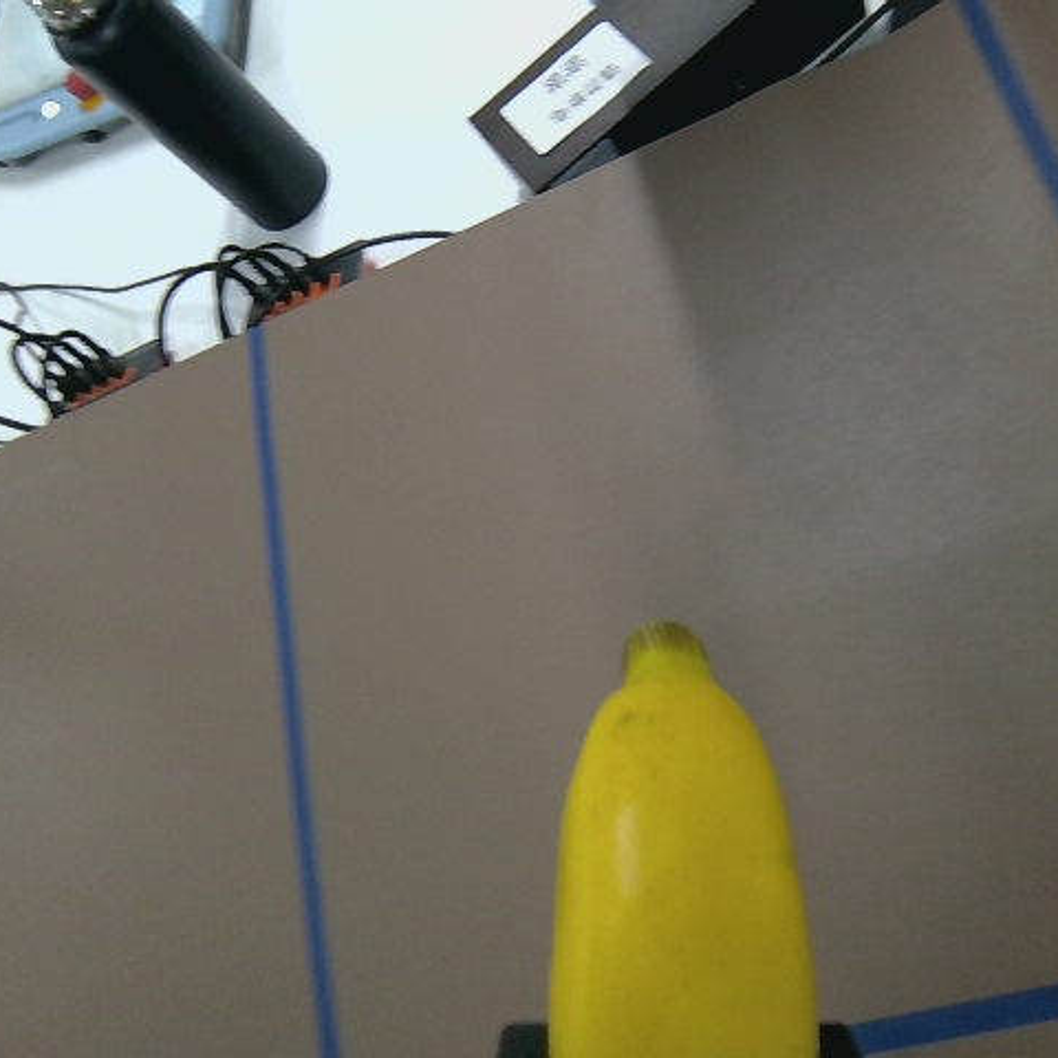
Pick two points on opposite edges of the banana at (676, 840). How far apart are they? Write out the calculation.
Physical size ≈ 3.3 cm
Opposite edges: (560, 840), (790, 840)
Size in the image = 790 - 560 = 230 px
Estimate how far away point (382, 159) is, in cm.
71.2
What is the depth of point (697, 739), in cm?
14.7
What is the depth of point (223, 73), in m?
0.64
